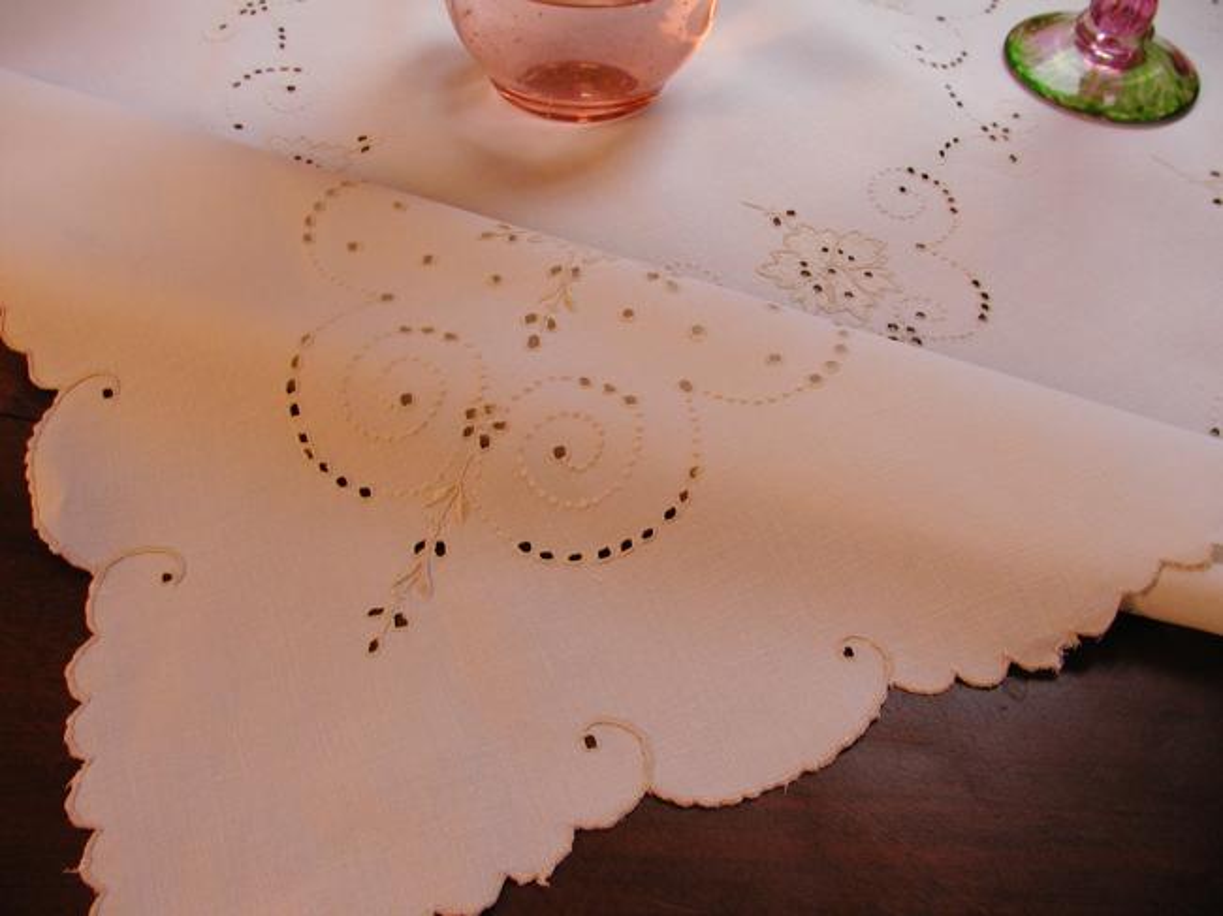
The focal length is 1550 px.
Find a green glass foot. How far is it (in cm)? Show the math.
Pixel: (1099, 81)
Edge pixels: (1007, 49), (1195, 100)
Size in pixels = sqrt((1195 - 1007)^2 + (100 - 49)^2) = 195 px
Actual size: about 7.0 cm
Distance = focal length * actual size / size in pixels = 1550 * 7.0 / 195 = 55.6 cm
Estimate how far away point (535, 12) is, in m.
0.503
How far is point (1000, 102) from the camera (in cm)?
55.1
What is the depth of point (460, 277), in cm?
46.1
